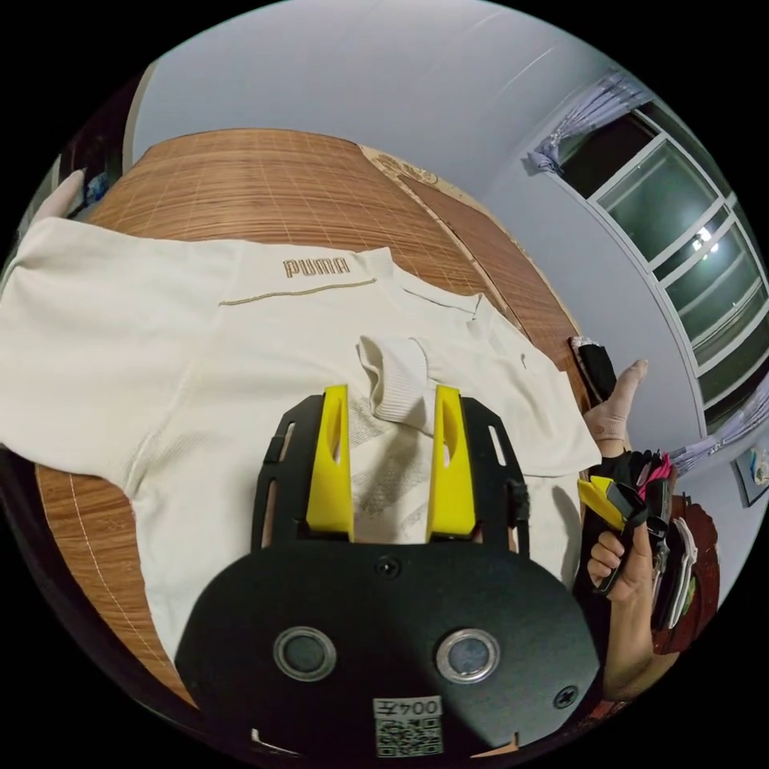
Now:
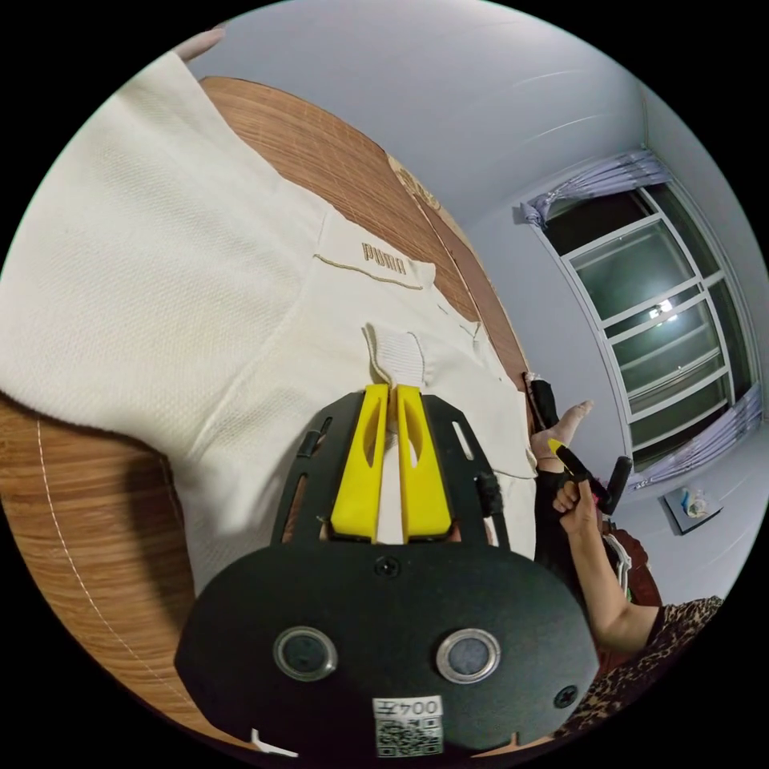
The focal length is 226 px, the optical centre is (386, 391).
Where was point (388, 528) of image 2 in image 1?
hidden
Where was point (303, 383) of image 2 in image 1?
[202, 428]
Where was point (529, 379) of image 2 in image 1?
[576, 345]
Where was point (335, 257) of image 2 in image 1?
[244, 293]
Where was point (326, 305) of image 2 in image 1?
[227, 349]
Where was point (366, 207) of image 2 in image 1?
[310, 215]
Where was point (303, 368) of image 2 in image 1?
[202, 416]
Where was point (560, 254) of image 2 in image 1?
[585, 197]
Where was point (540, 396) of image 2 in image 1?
[591, 364]
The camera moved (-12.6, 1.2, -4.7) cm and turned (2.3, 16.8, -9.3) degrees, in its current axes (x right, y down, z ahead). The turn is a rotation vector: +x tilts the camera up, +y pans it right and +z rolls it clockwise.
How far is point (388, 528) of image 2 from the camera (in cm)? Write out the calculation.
Same point in image 1: hidden, so can't triangulate
Depth ≈ 14.6 cm
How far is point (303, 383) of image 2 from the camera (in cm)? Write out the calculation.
Same point in image 1: (202, 428)
Lens distortion: too large to triangulate
Depth ≈ 13.7 cm
